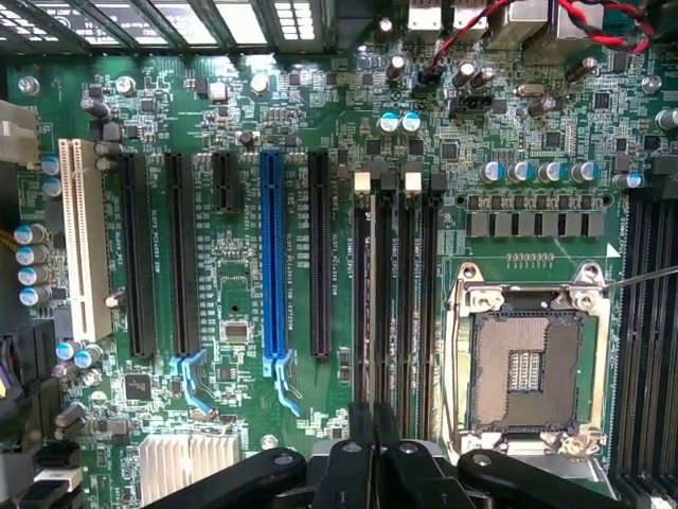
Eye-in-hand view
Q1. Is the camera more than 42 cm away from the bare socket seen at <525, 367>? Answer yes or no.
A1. No

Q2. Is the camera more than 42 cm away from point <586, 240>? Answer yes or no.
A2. No

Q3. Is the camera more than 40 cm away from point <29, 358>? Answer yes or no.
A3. No

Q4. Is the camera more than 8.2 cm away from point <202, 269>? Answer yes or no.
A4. Yes

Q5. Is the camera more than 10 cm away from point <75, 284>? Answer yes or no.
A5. Yes

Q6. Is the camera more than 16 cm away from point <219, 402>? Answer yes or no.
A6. Yes

